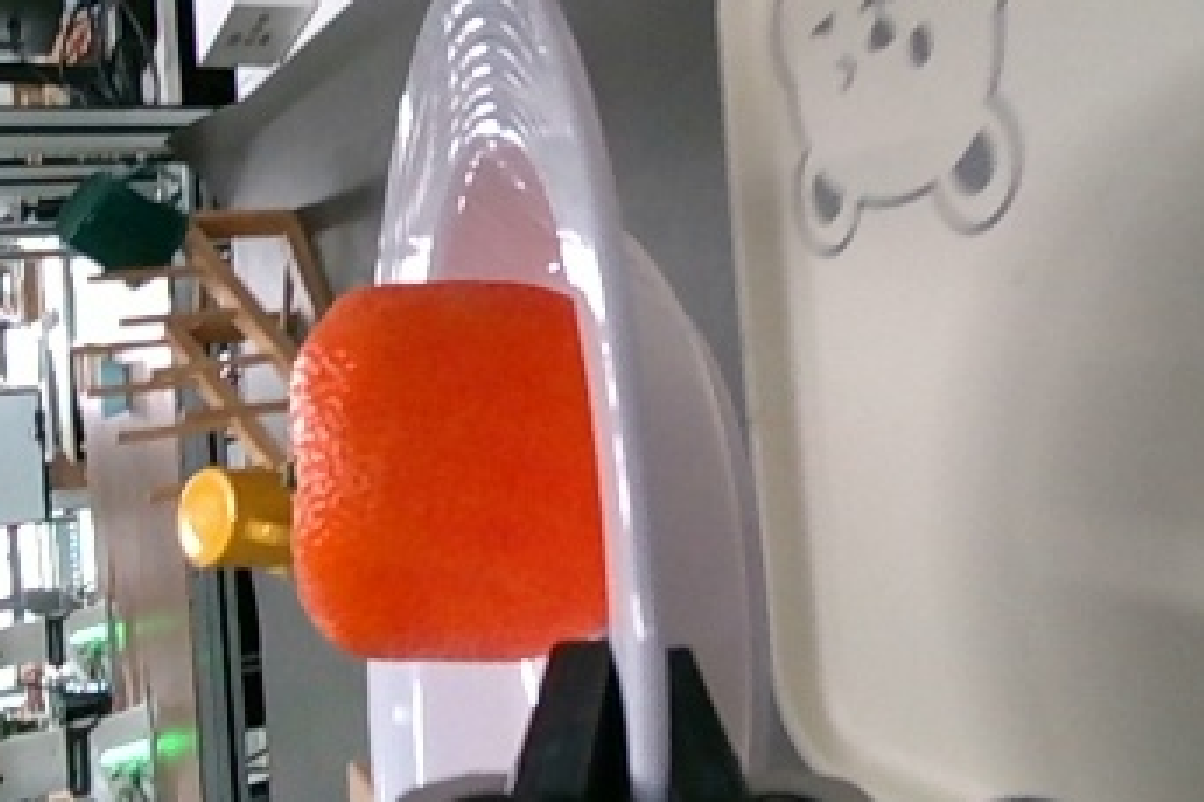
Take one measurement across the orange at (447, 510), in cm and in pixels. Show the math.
True span: about 5.7 cm
Opposite edges: (442, 281), (451, 656)
Span in pixels = sqrt((451 - 442)^2 + (656 - 281)^2) = 375 px
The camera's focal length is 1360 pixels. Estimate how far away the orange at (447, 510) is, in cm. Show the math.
Depth = focal length * true span / span in pixels = 1360 * 5.7 / 375 = 20.7 cm
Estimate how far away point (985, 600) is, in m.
0.349
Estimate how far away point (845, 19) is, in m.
0.394
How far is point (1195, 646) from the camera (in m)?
0.288
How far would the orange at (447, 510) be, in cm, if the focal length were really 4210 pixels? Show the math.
Depth = focal length * true span / span in pixels = 4210 * 5.7 / 375 = 64.0 cm
